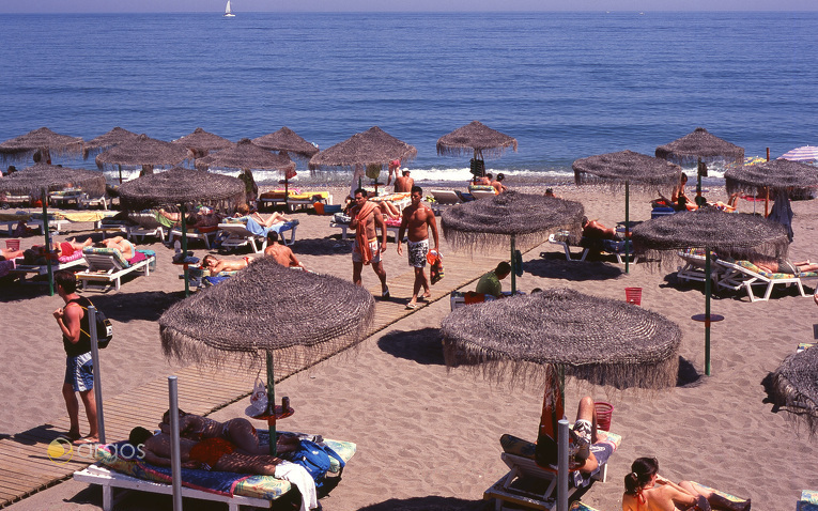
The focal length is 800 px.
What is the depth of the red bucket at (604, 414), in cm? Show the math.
Opposite edges: (604, 401), (604, 430)
Real size ≈ 24.7 cm
Apparent size = 430 − 401 = 29 px
Distance from the camera = focal length × real size ÷ apparent size = 800 × 24.7 ÷ 29 = 681.4 cm
